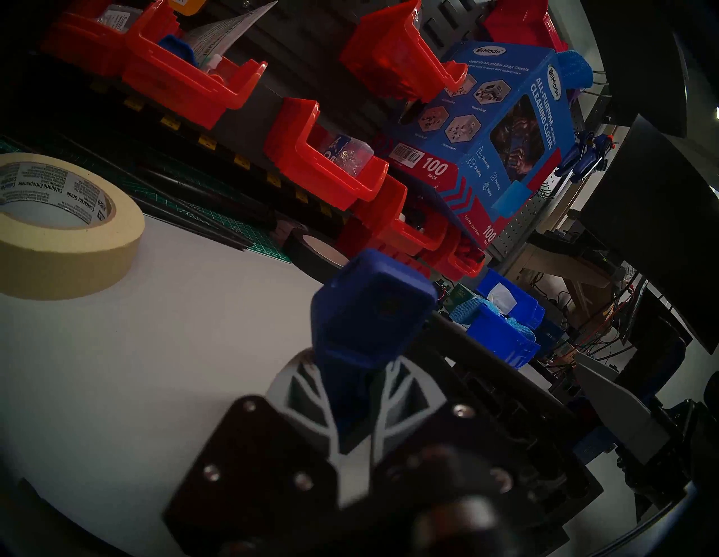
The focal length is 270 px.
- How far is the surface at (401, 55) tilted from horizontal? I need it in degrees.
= 40
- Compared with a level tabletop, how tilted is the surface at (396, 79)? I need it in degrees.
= 2
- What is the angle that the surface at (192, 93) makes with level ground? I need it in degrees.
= 49
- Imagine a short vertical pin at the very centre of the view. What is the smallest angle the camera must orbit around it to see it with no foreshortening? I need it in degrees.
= 13
